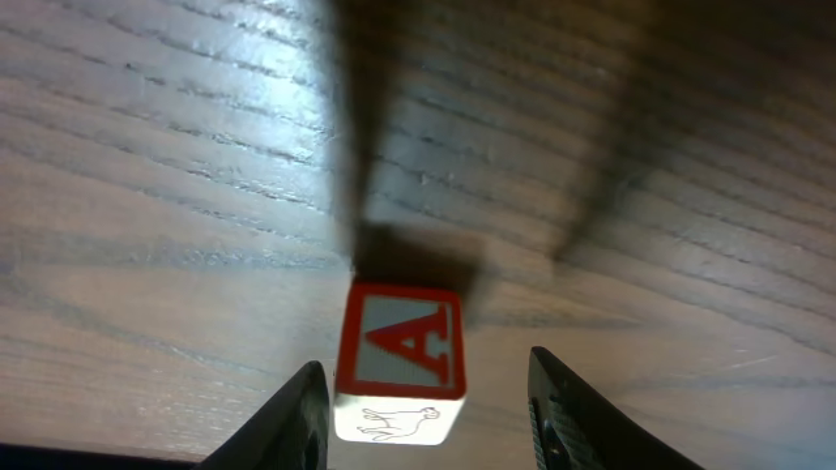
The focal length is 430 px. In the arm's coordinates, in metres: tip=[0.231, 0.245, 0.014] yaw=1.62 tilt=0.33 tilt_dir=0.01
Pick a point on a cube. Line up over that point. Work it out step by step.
Cube: pixel (399, 384)
Where the gripper would land: (413, 388)
Offset right in the image ≈ -0.003 m
Offset up in the image ≈ 0.005 m
Image right, in the arm's axes = (cos(yaw), sin(yaw)) = (cos(1.62), sin(1.62)) = (-0.049, 0.999)
Image up, in the arm's axes = (-sin(yaw), cos(yaw)) = (-0.999, -0.049)
Move = offset right · image right + offset up · image up = -0.003 · (-0.049, 0.999) + 0.005 · (-0.999, -0.049) = (-0.005, -0.003) m
Goal = tip + move = (0.231, 0.245) + (-0.005, -0.003) = (0.226, 0.242) m
Distance to move = √((-0.005)² + (-0.003)²) = 0.006 m
Lined up already (within 0.02 m)? 0.006 < 0.02, so yes
